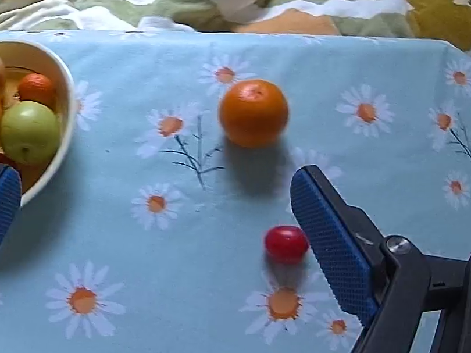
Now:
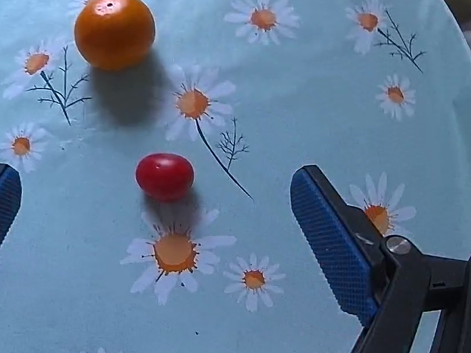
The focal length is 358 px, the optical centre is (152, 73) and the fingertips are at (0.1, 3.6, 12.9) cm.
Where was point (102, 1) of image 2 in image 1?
[248, 86]
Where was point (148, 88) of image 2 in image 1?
[274, 166]
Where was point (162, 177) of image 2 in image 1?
[286, 246]
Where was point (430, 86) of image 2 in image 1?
out of view
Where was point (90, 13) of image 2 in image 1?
[237, 96]
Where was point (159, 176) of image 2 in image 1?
[284, 246]
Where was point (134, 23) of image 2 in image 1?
[276, 113]
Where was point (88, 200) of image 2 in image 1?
[217, 258]
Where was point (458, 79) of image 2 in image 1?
out of view
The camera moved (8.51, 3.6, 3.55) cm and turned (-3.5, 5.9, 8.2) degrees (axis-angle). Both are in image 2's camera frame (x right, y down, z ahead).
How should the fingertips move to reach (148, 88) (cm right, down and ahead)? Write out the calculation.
Match in image 1: (274, 166)
Lens distortion: too large to triangulate
Depth by eye ≈ 26.3 cm
Right of the camera = (x − centre x) × depth / focal length = (148 − 152) × 26.3 / 358 = -0.3 cm
Down from the camera = (y − centre y) × depth / focal length = (88 − 73) × 26.3 / 358 = 1.1 cm
From the fingertips = (right, down, depth) − fingertips = (-0.3, 1.1, 26.3) − (0.1, 3.6, 12.9) = (-0.4, -2.5, 13.4) cm
Is that point where the fingertips would close? no
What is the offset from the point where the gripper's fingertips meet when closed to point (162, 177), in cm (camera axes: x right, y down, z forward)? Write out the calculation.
Match in image 1: (286, 246)
Lens distortion: too large to triangulate
Depth by eye ≈ 20.3 cm
Right of the camera ≈ 0.6 cm
Down from the camera ≈ 6.1 cm
From the fingertips = (right, down, depth) − fingertips = (0.6, 6.1, 20.3) − (0.1, 3.6, 12.9) = (0.5, 2.5, 7.4) cm
Is that point where the fingertips would close? no
